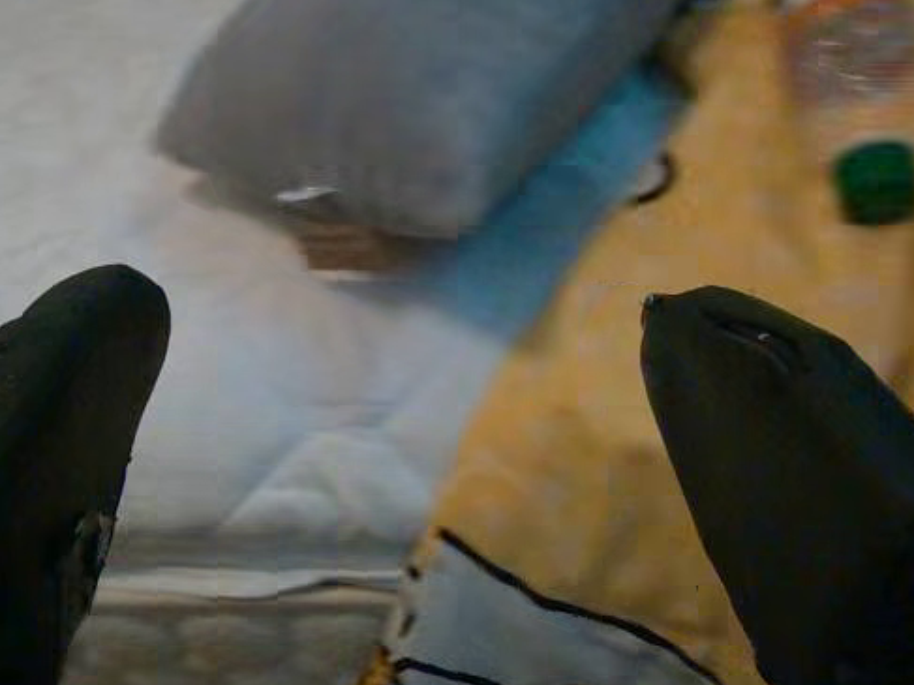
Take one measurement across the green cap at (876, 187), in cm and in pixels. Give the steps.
Actual size ≈ 3.2 cm
Edges: (872, 143), (881, 224)
Apparent size = √((881 - 872)² + (224 - 143)²) = 81 px
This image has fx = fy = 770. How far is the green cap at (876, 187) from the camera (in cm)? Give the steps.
Distance = focal length × actual size / apparent size = 770 × 3.2 / 81 = 30.4 cm
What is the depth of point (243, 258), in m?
0.47
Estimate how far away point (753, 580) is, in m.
0.08
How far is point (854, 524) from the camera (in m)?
0.07
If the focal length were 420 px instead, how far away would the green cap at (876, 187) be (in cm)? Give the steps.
Distance = focal length × actual size / apparent size = 420 × 3.2 / 81 = 16.6 cm
